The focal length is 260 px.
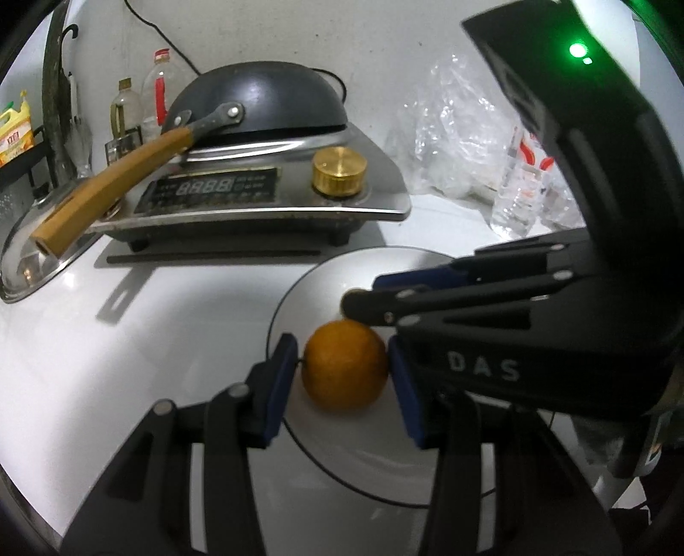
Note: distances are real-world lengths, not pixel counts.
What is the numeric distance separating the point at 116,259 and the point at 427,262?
12.60 inches

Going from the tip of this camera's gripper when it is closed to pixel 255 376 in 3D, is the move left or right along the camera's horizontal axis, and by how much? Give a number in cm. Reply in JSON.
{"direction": "left", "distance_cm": 3.0}

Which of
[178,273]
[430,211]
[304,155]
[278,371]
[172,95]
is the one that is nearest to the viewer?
[278,371]

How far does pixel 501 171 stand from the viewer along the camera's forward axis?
292 millimetres

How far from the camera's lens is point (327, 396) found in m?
0.102

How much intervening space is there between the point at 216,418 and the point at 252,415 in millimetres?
12

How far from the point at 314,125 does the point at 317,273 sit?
0.697 ft

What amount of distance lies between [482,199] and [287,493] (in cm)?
46.1

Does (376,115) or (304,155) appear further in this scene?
(376,115)

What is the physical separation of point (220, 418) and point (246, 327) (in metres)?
0.115

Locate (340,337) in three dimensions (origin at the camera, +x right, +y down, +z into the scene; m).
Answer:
(0.000, 0.025, 0.107)

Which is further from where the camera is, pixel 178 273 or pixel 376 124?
pixel 376 124

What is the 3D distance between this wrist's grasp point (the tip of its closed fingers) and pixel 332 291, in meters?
0.051

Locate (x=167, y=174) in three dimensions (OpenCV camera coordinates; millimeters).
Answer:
(-161, -95, 193)

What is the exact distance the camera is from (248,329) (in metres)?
0.170

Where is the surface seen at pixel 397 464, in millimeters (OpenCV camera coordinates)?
(28, 90, 100)

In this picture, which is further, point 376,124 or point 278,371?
point 376,124

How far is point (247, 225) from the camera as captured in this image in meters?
0.203

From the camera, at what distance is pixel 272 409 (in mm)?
72

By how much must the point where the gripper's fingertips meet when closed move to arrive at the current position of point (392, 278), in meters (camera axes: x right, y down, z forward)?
(0.031, -0.034, 0.021)

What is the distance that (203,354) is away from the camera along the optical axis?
0.491ft

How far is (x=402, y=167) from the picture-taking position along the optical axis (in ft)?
1.293

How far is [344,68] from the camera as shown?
0.434 m

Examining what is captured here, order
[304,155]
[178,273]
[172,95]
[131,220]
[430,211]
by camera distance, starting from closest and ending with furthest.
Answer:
[131,220]
[178,273]
[304,155]
[430,211]
[172,95]

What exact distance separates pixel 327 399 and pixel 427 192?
368 mm

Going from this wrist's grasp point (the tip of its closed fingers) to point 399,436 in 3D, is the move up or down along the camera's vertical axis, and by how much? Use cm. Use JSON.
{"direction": "down", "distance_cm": 4.8}

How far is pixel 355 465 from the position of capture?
0.092 m
